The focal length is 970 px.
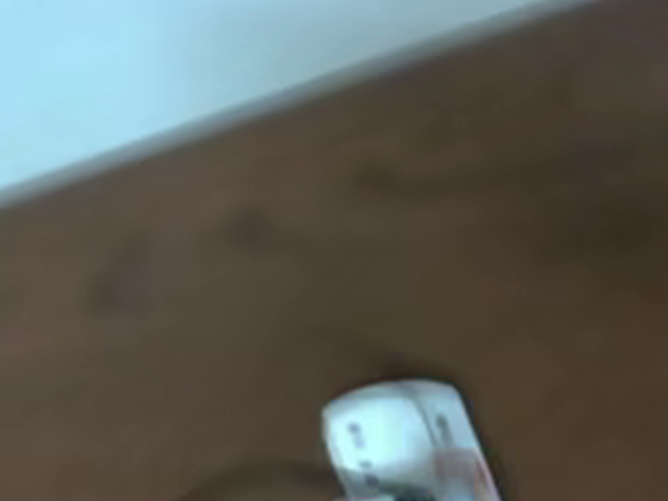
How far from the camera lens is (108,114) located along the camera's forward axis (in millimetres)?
573

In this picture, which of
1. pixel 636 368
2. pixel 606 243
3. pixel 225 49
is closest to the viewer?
pixel 636 368

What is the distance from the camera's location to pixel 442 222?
0.545 m

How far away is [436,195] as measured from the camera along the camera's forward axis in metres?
0.554

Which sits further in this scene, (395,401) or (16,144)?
(16,144)

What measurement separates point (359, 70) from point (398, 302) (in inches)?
6.17

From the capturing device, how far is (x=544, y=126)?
566 millimetres

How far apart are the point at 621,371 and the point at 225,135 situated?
263 mm

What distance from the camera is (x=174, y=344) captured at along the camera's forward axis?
533mm

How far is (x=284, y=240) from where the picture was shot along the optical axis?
1.820 ft

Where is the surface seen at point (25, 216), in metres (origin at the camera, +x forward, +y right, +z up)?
(0.590, -0.193, 0.022)

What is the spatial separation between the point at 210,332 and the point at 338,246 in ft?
0.281

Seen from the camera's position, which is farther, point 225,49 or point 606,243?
point 225,49

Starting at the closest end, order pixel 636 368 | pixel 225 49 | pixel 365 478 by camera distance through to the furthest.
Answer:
pixel 365 478 < pixel 636 368 < pixel 225 49

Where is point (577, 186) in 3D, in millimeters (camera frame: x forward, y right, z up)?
(545, 125, 32)

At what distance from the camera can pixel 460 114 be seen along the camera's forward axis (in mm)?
578

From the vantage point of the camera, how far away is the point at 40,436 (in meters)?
0.516

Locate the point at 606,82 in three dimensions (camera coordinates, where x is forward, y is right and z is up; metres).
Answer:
(0.573, 0.146, 0.090)

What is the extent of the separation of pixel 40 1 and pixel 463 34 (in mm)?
250

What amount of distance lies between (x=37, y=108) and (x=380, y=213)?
0.671 feet

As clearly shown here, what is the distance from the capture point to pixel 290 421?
501 mm

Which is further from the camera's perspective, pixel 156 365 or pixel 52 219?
pixel 52 219

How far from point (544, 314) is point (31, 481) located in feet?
0.934
